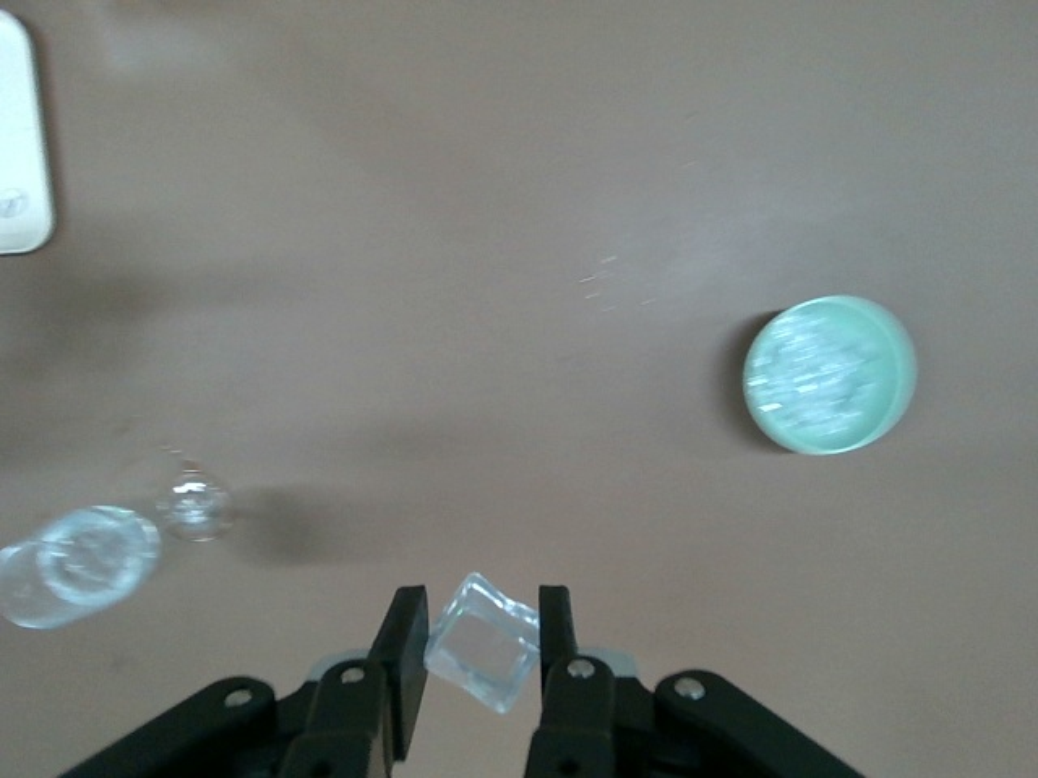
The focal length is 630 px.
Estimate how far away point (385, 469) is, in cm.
61.6
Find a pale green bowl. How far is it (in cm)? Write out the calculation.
Pixel: (831, 365)
Edge pixels: (743, 376), (915, 376)
Size in the image = 915 − 743 = 172 px
Real size ≈ 14.4 cm
Distance = focal length × real size ÷ size in the image = 630 × 14.4 ÷ 172 = 52.7 cm
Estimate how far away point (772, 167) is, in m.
0.57
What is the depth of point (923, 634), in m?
0.61
